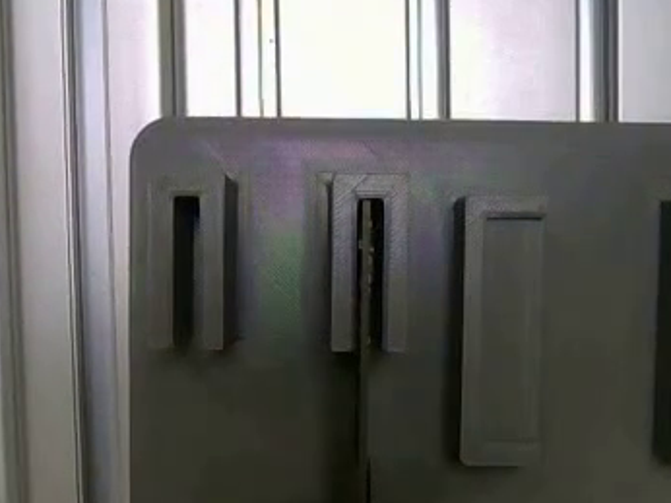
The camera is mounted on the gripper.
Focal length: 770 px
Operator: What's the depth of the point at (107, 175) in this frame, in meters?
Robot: 0.178 meters
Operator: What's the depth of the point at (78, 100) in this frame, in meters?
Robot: 0.179 meters
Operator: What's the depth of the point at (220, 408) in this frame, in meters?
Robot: 0.170 meters
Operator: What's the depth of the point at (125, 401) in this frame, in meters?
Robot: 0.176 meters
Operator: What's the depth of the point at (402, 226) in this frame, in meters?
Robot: 0.150 meters
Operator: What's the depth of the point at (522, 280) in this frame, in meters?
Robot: 0.165 meters
